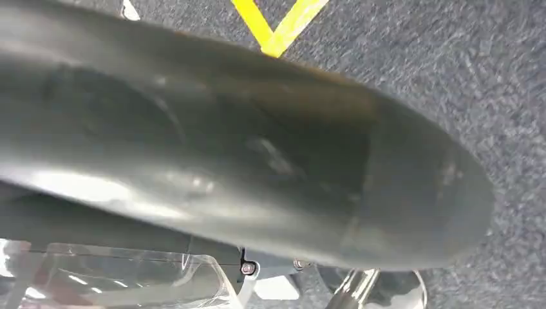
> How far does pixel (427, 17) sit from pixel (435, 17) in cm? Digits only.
1.1
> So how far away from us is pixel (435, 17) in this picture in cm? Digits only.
44.1
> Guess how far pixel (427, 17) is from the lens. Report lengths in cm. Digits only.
44.7
